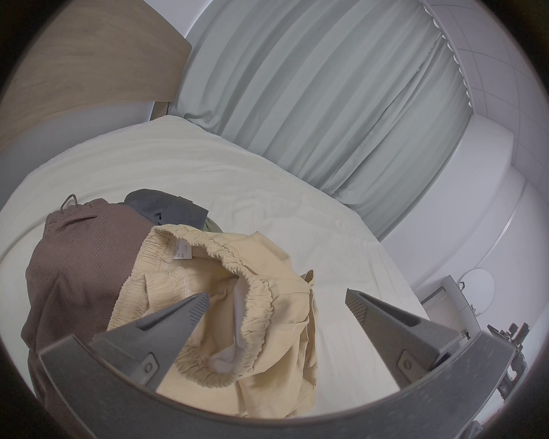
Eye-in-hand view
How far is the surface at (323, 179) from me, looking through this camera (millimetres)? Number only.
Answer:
1294
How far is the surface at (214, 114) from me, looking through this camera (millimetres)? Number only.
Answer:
816
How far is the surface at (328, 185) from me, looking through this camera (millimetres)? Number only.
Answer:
1311
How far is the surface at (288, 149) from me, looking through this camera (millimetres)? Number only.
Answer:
1066
